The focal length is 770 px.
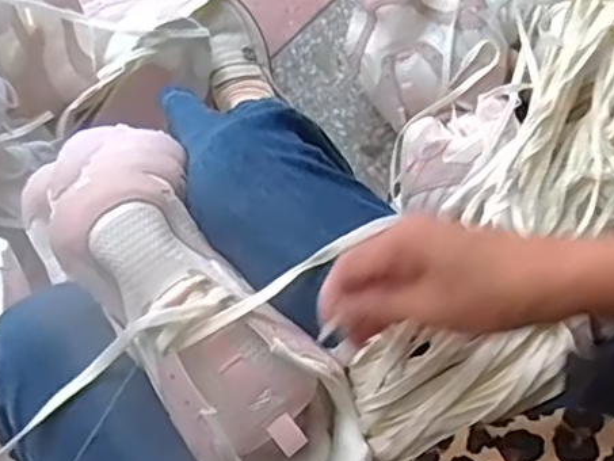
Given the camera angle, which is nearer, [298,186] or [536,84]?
[298,186]

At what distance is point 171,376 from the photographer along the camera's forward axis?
0.44 meters

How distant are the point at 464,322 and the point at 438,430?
0.13 m

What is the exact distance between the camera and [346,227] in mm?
492

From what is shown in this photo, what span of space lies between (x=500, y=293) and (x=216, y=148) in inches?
9.24

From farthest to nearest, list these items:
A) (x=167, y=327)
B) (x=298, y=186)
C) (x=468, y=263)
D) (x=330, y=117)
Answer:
(x=330, y=117)
(x=298, y=186)
(x=167, y=327)
(x=468, y=263)

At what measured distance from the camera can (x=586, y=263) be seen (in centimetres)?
33.6

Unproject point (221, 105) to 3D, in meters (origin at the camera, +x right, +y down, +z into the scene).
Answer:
(-0.101, -0.148, 0.900)

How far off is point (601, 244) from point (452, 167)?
508 millimetres

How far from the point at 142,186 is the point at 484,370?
233mm

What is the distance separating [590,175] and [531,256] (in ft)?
1.81

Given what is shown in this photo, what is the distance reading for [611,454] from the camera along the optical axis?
0.42m

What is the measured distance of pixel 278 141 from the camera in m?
0.52

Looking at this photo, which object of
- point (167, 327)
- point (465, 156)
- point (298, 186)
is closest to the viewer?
point (167, 327)

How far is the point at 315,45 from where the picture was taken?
41.74 inches

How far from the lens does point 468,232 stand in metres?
0.35

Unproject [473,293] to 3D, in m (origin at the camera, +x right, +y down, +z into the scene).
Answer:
(0.075, 0.028, 0.348)

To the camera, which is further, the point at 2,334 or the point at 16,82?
the point at 16,82

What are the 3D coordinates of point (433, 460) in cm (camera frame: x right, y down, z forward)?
(7.0, 12.9, 43.1)

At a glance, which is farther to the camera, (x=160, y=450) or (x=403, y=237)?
(x=160, y=450)

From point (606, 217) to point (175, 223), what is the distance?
54.7cm

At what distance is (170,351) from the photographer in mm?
438

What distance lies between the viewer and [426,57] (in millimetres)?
907
